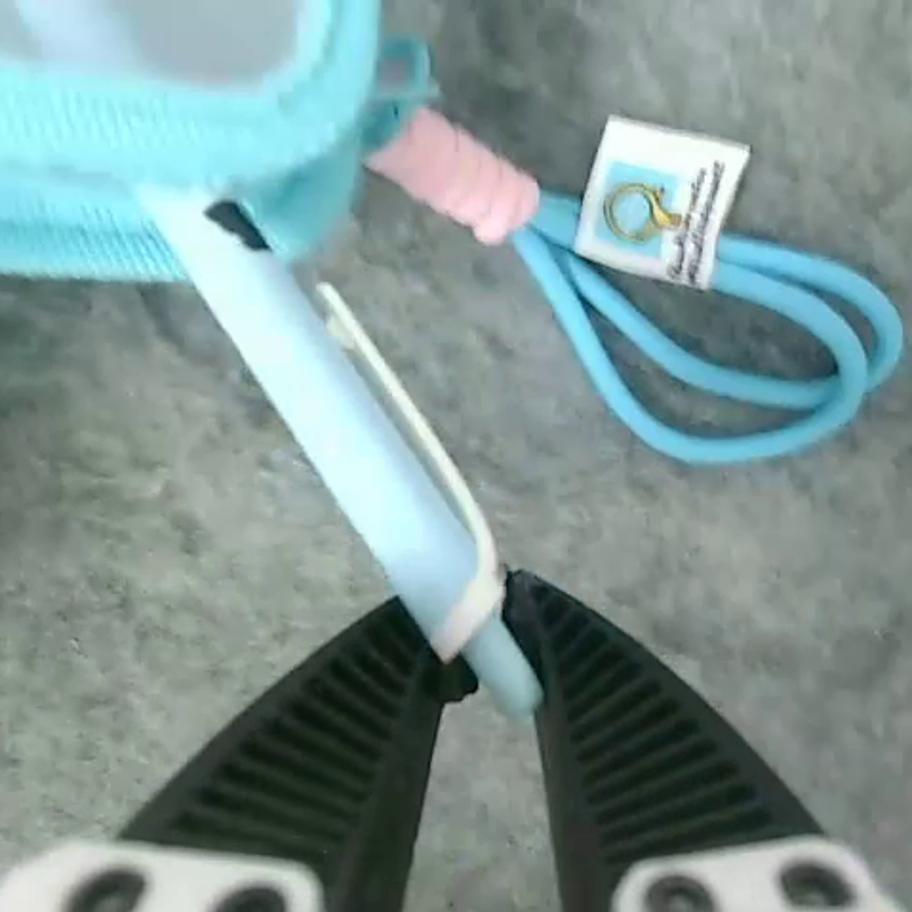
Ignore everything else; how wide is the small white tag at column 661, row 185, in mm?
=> About 29mm, judging by the image.
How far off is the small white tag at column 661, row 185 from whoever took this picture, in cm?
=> 17.9cm or so.
